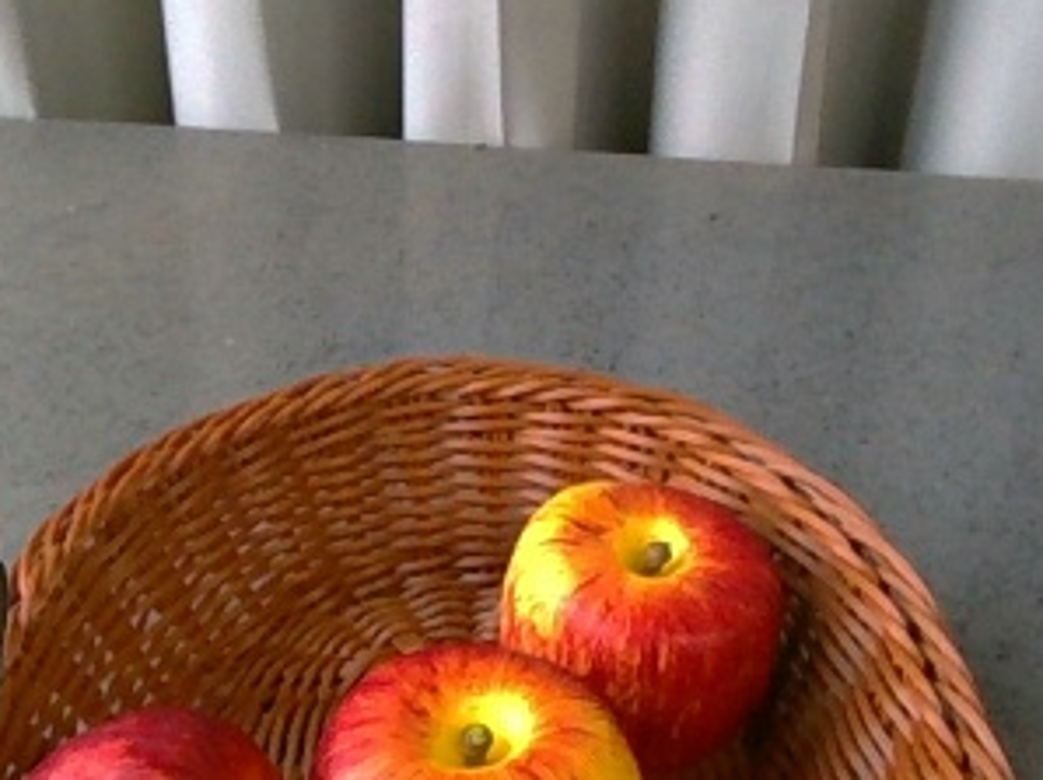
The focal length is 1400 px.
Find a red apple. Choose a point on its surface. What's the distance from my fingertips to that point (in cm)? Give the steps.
Where the fingertips would meet: pixel (550, 578), depth ≈ 10.2 cm
Red apple: pixel (645, 585), depth ≈ 33.7 cm
Ahead = object depth - fingertip depth = 33.7 - 10.2 = 23.5 cm
Right of the fingertips ≈ 4.4 cm
Down from the fingertips ≈ 5.2 cm
Straight-line distance = √(ahead² + right² + down²) = √(23.5² + 4.4² + 5.2²) = 24.5 cm
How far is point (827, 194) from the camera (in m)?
0.669
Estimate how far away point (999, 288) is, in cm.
59.4
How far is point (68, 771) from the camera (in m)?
0.271
